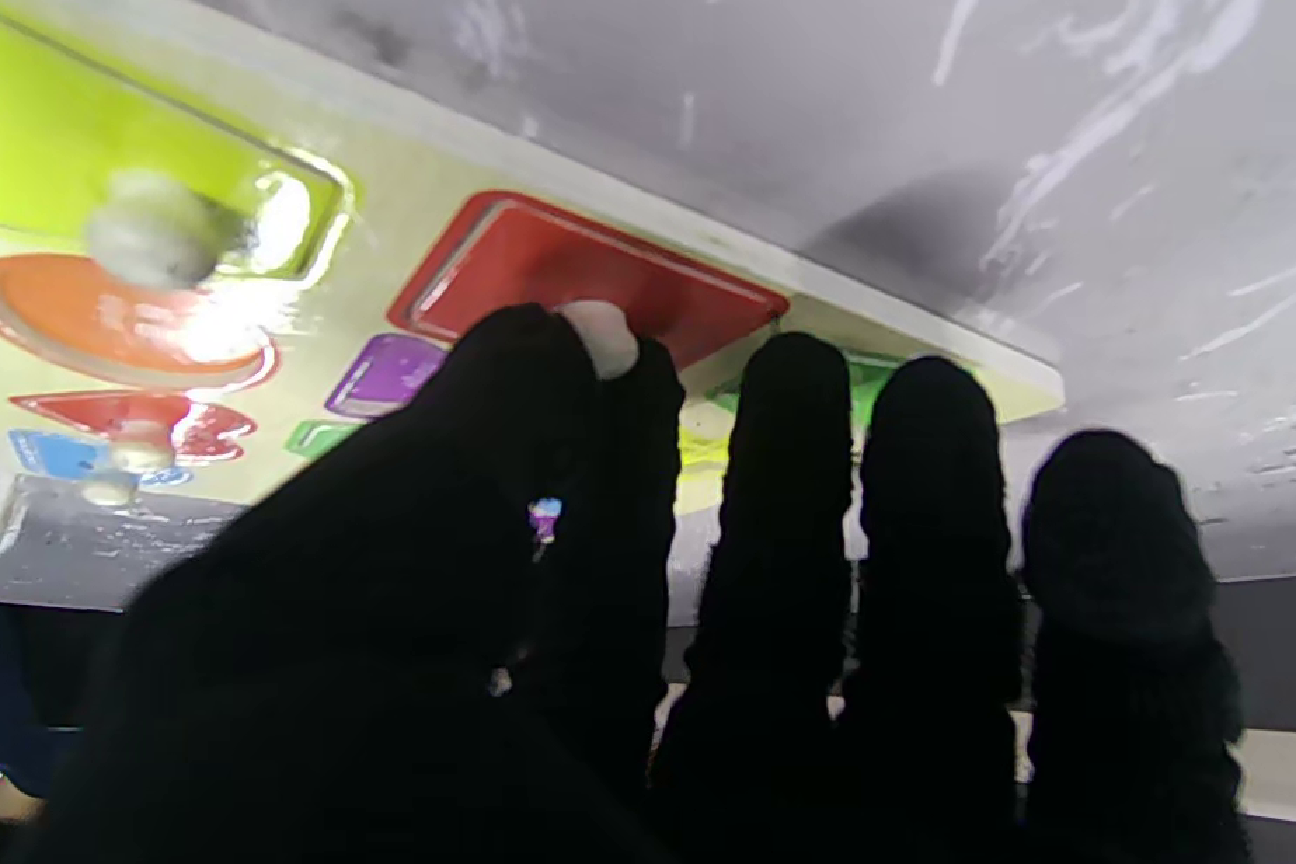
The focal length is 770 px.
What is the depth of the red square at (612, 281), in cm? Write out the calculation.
Actual size ≈ 5.3 cm
Opposite edges: (425, 260), (787, 302)
Size in pixels = √((787 - 425)² + (302 - 260)²) = 364 px
Depth = focal length · actual size / size in pixels = 770 · 5.3 / 364 = 11.2 cm
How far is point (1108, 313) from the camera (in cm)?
12.8
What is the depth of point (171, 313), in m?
0.127
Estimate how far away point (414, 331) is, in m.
0.130
